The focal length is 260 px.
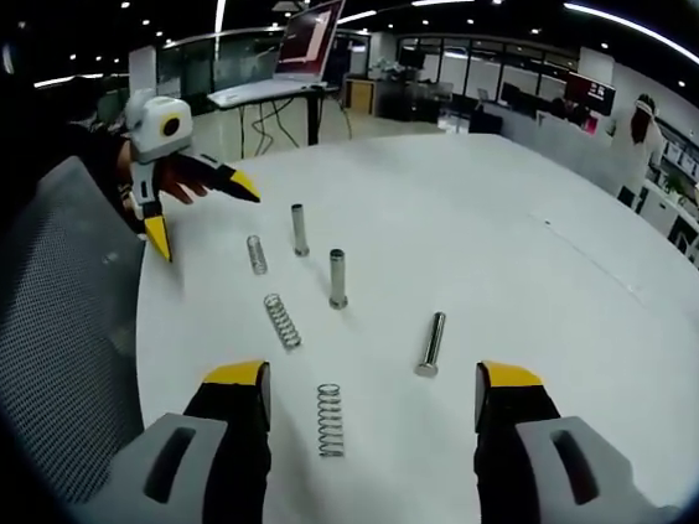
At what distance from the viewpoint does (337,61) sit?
13.678 ft

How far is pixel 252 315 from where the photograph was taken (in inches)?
8.78

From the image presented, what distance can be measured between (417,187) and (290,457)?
42.4 cm

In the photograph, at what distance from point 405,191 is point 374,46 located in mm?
5840

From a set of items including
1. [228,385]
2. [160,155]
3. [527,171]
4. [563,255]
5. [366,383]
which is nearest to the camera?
[228,385]

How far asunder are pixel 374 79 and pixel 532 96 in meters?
2.901

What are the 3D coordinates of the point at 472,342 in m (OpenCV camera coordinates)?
(0.105, 0.070, 0.201)

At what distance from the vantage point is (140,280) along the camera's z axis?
0.248m

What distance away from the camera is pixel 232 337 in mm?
203

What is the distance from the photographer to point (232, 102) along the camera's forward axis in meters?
0.440

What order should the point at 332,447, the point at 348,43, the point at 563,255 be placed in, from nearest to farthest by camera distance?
the point at 332,447, the point at 563,255, the point at 348,43

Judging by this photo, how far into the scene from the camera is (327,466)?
129 millimetres

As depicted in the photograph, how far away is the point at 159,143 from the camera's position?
0.641ft

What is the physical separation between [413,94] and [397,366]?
5.138 metres

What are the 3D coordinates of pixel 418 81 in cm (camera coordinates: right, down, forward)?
(124.2, -336.7, 392.4)

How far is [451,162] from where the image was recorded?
55.1 cm

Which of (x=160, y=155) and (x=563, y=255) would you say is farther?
(x=563, y=255)

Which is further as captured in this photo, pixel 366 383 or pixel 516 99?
pixel 516 99

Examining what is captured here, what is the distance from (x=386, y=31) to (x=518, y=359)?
635.0 centimetres

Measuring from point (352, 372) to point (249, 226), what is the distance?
238 mm

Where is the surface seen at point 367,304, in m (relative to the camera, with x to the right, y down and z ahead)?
(0.016, 0.038, 0.236)

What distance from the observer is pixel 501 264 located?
0.919 ft
